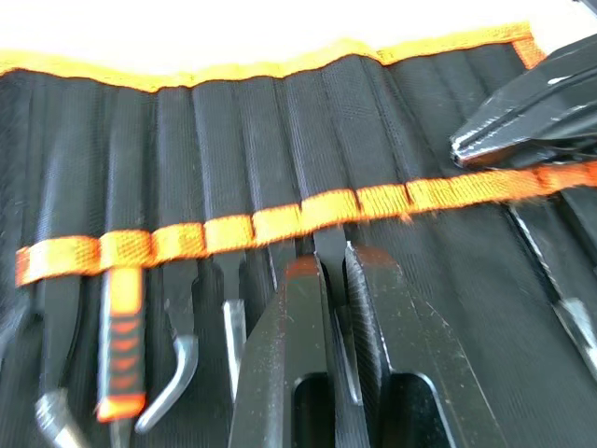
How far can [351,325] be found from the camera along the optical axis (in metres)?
0.090

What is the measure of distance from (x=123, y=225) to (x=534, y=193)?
12.5cm

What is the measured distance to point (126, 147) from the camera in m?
0.122

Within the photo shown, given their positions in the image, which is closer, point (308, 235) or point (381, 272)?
point (381, 272)

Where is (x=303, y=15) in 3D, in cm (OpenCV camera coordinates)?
(0.3, -8.5, 15.0)

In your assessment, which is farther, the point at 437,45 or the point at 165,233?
the point at 437,45

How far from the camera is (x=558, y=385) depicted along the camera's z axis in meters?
0.095

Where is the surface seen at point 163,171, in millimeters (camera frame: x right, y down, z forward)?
(-43, -17, 119)

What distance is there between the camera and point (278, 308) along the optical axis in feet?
0.236

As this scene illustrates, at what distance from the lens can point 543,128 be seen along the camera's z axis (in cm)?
10.4

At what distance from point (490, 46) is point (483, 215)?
7.6cm

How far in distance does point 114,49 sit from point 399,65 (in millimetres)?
109

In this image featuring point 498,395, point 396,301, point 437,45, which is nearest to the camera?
point 396,301

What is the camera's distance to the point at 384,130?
120 millimetres

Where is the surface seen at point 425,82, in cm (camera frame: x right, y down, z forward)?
(4.7, -5.2, 13.5)

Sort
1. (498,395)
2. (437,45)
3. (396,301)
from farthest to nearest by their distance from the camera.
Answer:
(437,45)
(498,395)
(396,301)

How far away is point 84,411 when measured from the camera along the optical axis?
0.089 metres

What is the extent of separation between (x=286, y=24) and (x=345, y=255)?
0.329 feet

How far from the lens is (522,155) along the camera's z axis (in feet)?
0.374

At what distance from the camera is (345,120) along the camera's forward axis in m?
0.122

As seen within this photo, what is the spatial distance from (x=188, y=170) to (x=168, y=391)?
0.065 m

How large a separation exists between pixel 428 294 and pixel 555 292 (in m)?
0.040

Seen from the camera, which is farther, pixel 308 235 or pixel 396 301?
pixel 308 235
